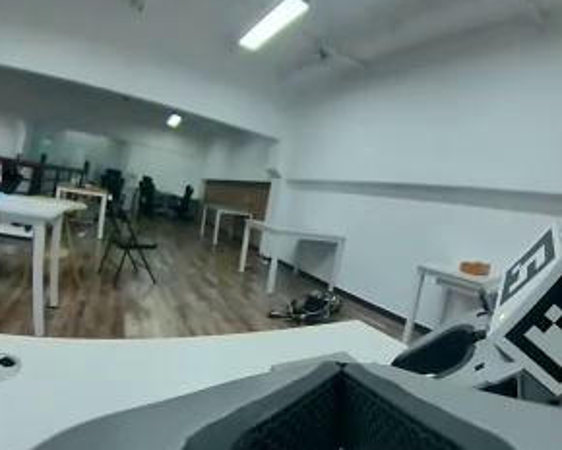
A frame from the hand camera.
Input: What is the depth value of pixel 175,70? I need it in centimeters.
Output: That's 390.4 cm.
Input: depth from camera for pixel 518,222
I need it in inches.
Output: Somewhere near 73.5 in.
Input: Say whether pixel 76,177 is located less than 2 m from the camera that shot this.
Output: No
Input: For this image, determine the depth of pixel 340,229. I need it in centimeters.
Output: Looks like 368.4 cm.
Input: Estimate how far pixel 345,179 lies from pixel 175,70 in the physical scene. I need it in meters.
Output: It comes to 2.863 m.
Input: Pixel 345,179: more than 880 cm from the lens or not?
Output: No
